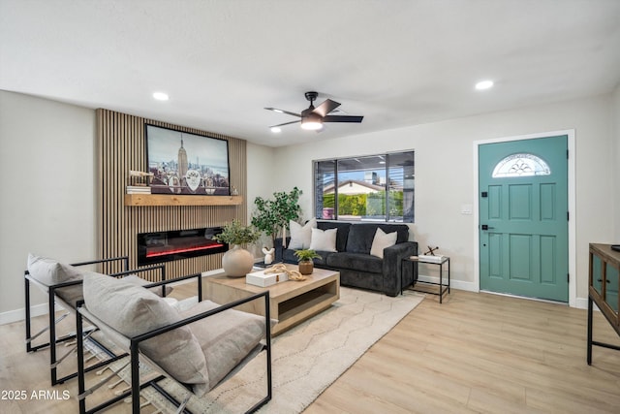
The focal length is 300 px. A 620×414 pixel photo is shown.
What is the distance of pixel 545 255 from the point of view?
3789 mm

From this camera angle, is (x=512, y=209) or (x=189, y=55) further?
(x=512, y=209)

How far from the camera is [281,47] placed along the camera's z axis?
240 centimetres

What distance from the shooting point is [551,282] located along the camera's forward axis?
12.3ft

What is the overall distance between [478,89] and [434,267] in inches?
101

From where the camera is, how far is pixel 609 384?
2.10 m

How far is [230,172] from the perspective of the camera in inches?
220

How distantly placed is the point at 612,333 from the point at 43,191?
6.27 meters

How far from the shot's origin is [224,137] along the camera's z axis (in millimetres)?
5504

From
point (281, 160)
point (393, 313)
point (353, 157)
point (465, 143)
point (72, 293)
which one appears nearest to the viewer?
point (72, 293)

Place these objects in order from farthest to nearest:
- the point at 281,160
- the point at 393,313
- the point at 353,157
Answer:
the point at 281,160
the point at 353,157
the point at 393,313

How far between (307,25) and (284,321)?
2.51m

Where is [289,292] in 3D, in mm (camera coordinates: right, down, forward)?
(-199, 813, 2857)

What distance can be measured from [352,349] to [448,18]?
2642mm

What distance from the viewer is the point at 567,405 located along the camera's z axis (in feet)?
6.22

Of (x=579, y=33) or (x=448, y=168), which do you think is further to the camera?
(x=448, y=168)

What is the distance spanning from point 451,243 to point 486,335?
1.75m

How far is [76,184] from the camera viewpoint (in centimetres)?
379

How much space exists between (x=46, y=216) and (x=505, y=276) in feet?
19.2

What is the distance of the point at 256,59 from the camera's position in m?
2.60

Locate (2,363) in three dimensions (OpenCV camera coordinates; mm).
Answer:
(-2477, 1256, 2412)

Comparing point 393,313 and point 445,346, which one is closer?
point 445,346

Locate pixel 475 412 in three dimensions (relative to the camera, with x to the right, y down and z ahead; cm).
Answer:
(102, 127, 185)
